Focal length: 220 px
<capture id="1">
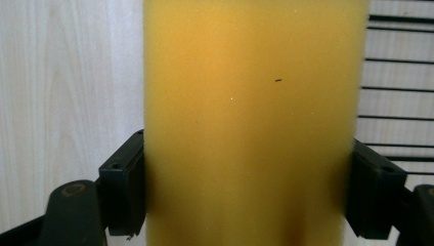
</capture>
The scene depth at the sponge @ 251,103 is 5.9 cm.
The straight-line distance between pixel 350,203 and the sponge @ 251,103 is 4.7 cm.
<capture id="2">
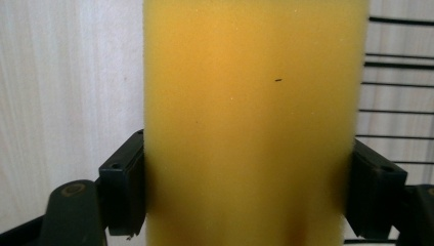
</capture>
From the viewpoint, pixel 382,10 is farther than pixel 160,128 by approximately 10.9 cm.
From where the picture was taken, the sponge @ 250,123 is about 5.9 cm away.
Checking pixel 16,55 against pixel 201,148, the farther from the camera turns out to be pixel 16,55.
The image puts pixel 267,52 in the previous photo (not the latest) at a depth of 5.7 cm.
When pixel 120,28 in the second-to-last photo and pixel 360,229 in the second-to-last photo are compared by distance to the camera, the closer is pixel 360,229 in the second-to-last photo.
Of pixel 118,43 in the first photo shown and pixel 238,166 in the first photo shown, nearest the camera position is pixel 238,166 in the first photo shown.
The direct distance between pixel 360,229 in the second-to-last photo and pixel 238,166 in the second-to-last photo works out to 4.3 cm.
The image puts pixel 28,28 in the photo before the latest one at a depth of 15.5 cm.
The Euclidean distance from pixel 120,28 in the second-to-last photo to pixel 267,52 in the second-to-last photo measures 13.9 cm.
